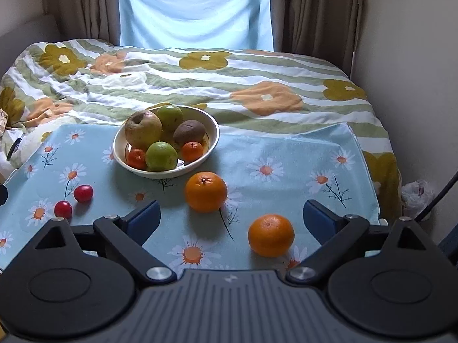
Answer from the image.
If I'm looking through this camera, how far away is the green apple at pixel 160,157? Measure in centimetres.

Approximately 37.1 centimetres.

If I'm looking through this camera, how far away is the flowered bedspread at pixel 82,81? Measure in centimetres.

Approximately 109.6 centimetres.

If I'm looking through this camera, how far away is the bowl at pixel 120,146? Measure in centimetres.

Approximately 43.0 centimetres.

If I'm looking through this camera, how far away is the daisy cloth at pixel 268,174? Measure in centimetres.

Approximately 40.9 centimetres.

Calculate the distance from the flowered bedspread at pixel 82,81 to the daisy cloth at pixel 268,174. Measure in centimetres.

It's about 115.4 centimetres.

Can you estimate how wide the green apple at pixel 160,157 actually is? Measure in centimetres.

Somewhere near 5.2 centimetres.

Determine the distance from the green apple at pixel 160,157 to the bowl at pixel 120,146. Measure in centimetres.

roughly 11.5 centimetres

